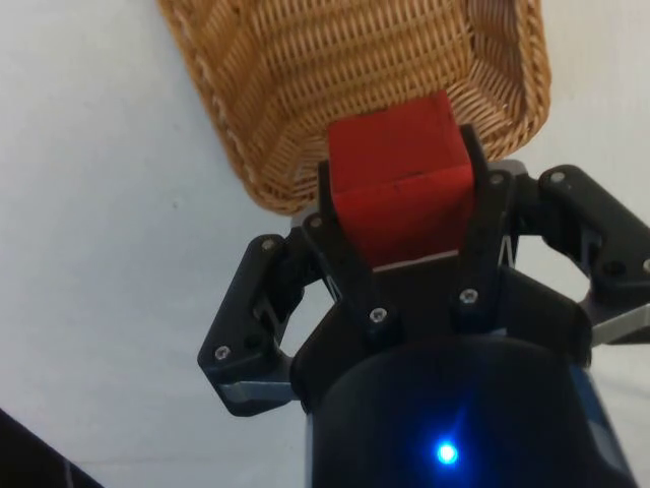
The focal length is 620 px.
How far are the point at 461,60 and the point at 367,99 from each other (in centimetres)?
6.5

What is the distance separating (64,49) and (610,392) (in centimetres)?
62.7

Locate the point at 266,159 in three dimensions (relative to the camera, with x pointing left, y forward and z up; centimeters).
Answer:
(3.9, 40.1, 6.2)

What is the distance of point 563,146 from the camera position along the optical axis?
46.2 cm

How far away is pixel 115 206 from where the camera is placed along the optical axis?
0.477 m

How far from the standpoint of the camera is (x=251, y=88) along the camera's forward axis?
38.2 centimetres

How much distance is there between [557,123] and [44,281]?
42.7 cm

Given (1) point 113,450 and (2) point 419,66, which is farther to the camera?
(1) point 113,450

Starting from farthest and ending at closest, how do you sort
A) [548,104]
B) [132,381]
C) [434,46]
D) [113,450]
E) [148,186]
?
1. [113,450]
2. [132,381]
3. [148,186]
4. [434,46]
5. [548,104]

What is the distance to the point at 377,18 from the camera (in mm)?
377

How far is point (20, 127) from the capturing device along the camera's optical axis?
1.402ft

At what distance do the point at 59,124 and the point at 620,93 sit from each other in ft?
1.275

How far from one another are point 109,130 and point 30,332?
237 millimetres

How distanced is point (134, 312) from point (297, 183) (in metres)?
0.232

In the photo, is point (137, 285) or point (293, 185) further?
point (137, 285)

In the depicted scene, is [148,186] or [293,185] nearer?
[293,185]

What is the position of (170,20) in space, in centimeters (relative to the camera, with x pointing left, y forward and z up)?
(8.1, 32.1, 12.1)

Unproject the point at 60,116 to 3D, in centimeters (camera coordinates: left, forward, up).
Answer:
(18.1, 42.4, 9.4)

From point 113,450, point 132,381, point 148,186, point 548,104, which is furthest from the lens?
point 113,450

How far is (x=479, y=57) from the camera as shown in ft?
1.298

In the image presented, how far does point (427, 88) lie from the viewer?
0.412m

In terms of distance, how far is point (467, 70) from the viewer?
0.404 metres

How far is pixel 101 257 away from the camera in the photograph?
1.675ft
